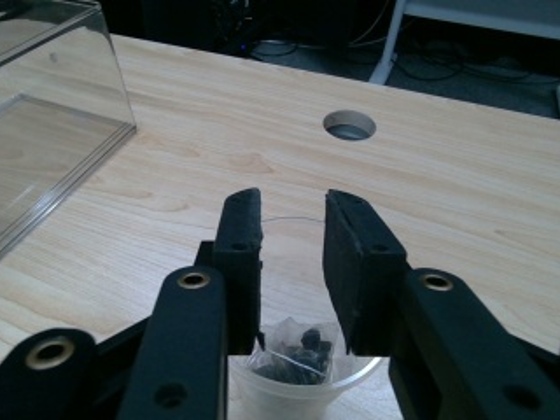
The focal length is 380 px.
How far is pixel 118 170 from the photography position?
0.312 m

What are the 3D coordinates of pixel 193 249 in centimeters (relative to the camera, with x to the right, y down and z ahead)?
(-6.0, 2.7, 26.2)

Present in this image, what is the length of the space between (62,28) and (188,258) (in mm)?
174

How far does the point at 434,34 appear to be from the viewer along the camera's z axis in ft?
6.174

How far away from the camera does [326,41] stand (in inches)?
63.15

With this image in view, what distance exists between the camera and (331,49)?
5.262 feet

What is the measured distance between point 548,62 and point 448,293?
7.106 ft

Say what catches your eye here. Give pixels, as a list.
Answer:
- clear cup (303, 387)

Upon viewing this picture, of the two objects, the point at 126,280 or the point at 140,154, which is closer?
the point at 126,280

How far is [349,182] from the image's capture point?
314mm

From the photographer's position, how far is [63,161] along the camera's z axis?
0.277 metres

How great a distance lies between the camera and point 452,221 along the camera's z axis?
0.947 ft

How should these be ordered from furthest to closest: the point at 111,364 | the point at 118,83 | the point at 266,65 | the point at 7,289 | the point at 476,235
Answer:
the point at 266,65 → the point at 118,83 → the point at 476,235 → the point at 7,289 → the point at 111,364

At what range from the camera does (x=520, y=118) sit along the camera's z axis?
383 millimetres

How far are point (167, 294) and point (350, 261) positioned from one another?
0.039 m

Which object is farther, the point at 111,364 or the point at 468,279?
the point at 468,279

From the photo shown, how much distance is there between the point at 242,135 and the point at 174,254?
141mm

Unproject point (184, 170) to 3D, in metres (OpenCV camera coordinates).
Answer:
(-0.080, -0.033, 0.315)
